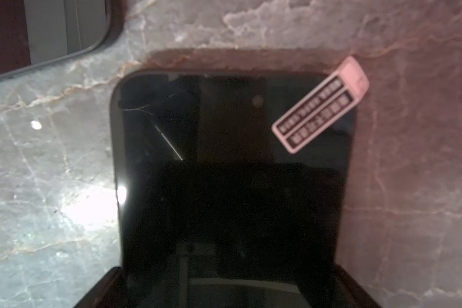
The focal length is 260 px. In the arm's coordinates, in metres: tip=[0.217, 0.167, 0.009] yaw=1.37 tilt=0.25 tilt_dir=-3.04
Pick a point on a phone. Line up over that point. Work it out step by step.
Phone: at (231, 207)
Where the gripper would land: (218, 282)
Offset right in the image ≈ 0.005 m
Offset up in the image ≈ 0.032 m
Image right, in the arm's axes = (cos(yaw), sin(yaw)) = (cos(1.37), sin(1.37)) = (0.199, 0.980)
Image up, in the arm's axes = (-sin(yaw), cos(yaw)) = (-0.980, 0.199)
Move = offset right × image right + offset up × image up = 0.005 × (0.199, 0.980) + 0.032 × (-0.980, 0.199) = (-0.030, 0.011) m
Target = tip + move = (0.217, 0.167) + (-0.030, 0.011) = (0.187, 0.178) m
Length of the move = √((-0.030)² + 0.011²) = 0.032 m
Lined up before the move (within 0.02 m)? 0.032 ≥ 0.02, so no
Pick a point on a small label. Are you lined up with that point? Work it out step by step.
Small label: at (334, 97)
Where the gripper would land: (218, 282)
Offset right in the image ≈ 0.035 m
Offset up in the image ≈ 0.064 m
Image right, in the arm's axes = (cos(yaw), sin(yaw)) = (cos(1.37), sin(1.37)) = (0.199, 0.980)
Image up, in the arm's axes = (-sin(yaw), cos(yaw)) = (-0.980, 0.199)
Move = offset right × image right + offset up × image up = 0.035 × (0.199, 0.980) + 0.064 × (-0.980, 0.199) = (-0.056, 0.047) m
Target = tip + move = (0.217, 0.167) + (-0.056, 0.047) = (0.161, 0.214) m
Length of the move = √((-0.056)² + 0.047²) = 0.073 m
Lined up (within 0.02 m)? 0.073 ≥ 0.02, so no
